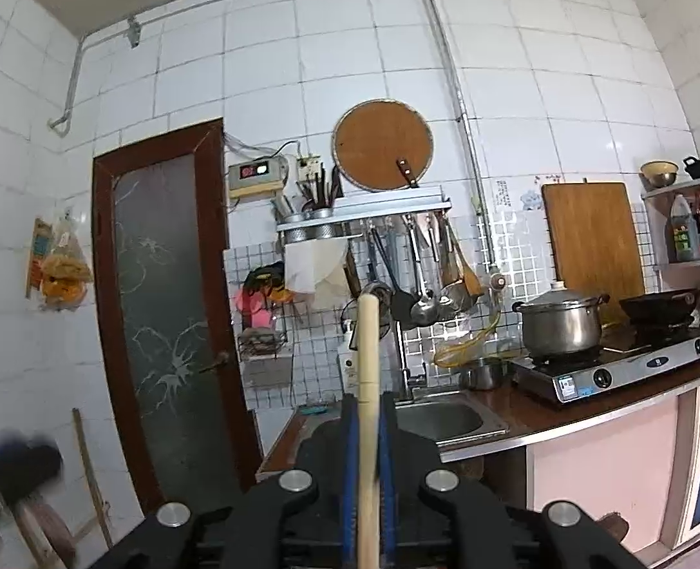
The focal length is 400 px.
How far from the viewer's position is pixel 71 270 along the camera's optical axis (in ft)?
4.463

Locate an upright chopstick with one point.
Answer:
[367,457]

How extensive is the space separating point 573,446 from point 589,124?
1356 millimetres

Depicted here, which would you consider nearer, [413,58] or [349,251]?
[349,251]

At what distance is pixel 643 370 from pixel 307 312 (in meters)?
1.102

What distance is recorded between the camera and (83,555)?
110.5cm

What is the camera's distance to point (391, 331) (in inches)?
51.37

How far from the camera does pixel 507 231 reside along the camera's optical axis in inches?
54.31

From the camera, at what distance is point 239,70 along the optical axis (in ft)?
4.802

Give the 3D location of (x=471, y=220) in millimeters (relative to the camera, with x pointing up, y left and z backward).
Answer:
(238, -442, -1391)

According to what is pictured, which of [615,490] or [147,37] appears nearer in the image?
[615,490]

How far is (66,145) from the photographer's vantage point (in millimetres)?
1482

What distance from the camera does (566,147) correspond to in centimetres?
140.4

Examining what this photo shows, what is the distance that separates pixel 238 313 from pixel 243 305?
5.2 cm

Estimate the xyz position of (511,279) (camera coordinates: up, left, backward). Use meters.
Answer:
(0.022, -0.585, -1.358)

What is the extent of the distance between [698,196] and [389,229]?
4.536 ft

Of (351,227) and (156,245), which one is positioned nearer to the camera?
(351,227)

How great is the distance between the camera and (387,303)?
1.249 m
